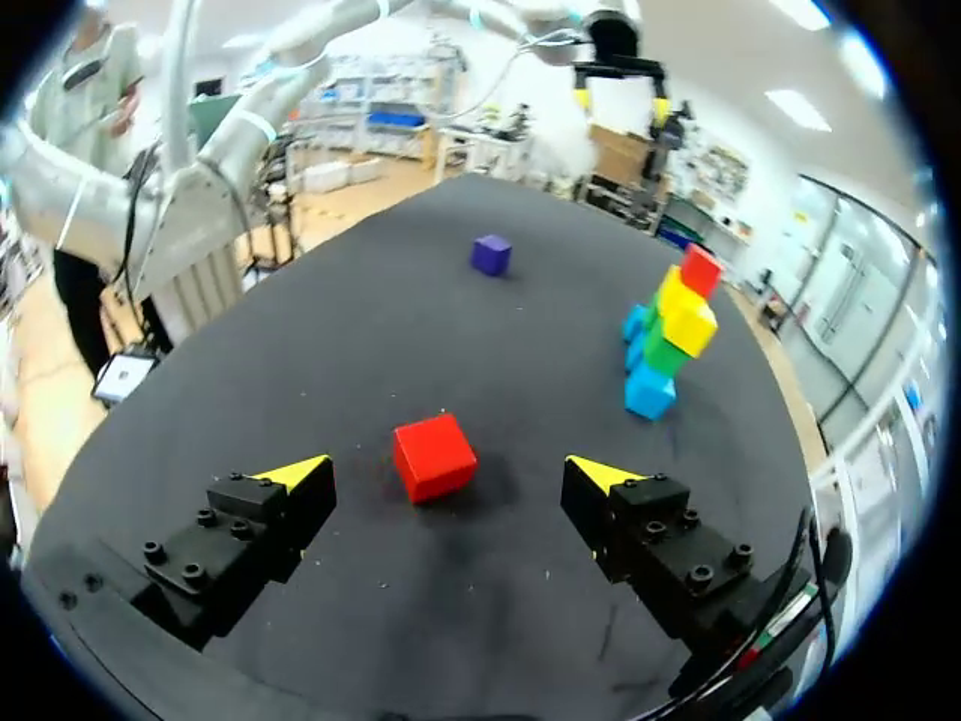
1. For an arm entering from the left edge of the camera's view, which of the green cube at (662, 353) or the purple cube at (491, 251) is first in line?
The purple cube.
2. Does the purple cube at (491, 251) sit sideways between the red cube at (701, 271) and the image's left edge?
Yes.
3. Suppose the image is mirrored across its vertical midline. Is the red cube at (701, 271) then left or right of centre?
Left.
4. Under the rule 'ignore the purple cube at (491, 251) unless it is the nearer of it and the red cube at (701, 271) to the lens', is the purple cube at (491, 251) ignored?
Yes.
